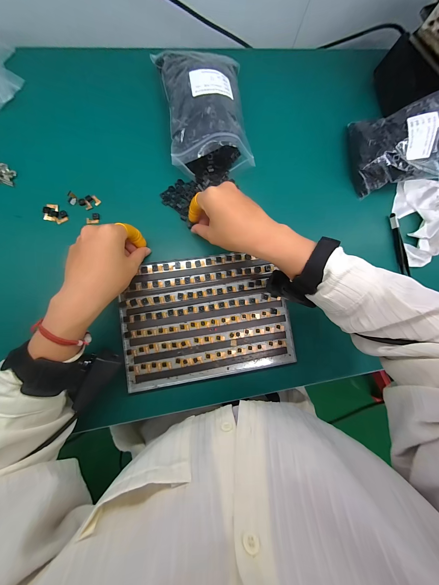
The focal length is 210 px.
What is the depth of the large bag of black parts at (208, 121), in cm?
31.4
